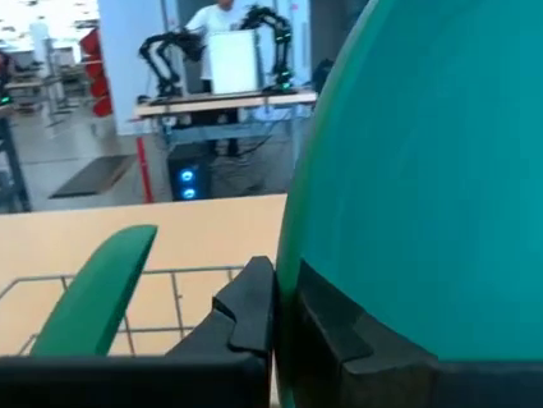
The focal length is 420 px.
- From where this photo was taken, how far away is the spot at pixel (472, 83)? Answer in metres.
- 0.125 metres
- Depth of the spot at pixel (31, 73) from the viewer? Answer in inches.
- 176.6 inches
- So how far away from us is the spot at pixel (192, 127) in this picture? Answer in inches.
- 119.2 inches
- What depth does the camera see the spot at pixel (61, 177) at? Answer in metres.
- 4.012 metres
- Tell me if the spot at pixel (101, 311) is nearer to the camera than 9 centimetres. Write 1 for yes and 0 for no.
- 0
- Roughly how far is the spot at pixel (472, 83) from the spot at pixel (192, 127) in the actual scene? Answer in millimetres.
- 3023 millimetres
